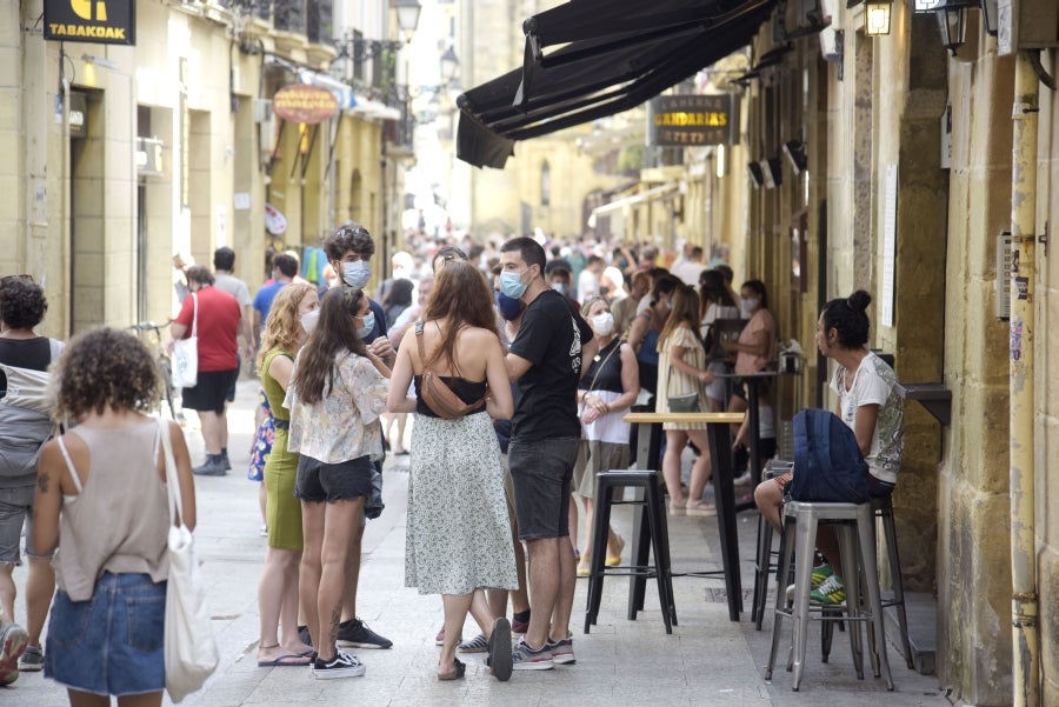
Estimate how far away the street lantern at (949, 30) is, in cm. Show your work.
Opposite edges: (945, 6), (954, 54)
Physical span ≈ 19.3 cm
Span in pixels = √((954 − 945)² + (54 − 6)²) = 49 px
Focal length ≈ 3500 px
Depth = focal length × physical span / span in pixels = 3500 × 19.3 / 49 = 1378.6 cm
